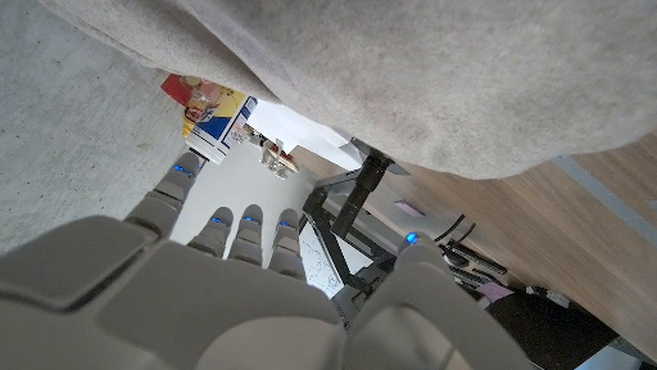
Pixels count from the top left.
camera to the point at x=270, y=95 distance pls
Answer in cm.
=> 31.6
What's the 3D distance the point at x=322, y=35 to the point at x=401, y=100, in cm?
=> 7.5
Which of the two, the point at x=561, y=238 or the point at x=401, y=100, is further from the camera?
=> point at x=561, y=238
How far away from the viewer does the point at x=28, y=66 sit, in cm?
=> 34.9
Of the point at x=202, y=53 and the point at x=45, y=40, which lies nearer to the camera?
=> point at x=202, y=53
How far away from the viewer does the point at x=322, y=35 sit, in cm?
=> 13.3
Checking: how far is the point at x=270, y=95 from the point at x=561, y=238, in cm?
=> 45.3
